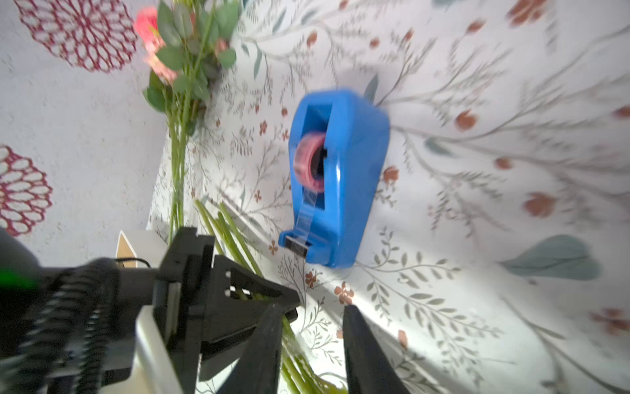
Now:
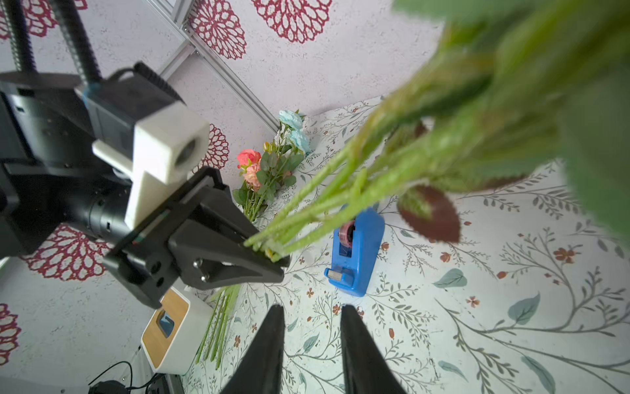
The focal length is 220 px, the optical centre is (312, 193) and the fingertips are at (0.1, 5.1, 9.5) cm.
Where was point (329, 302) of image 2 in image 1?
[300, 266]
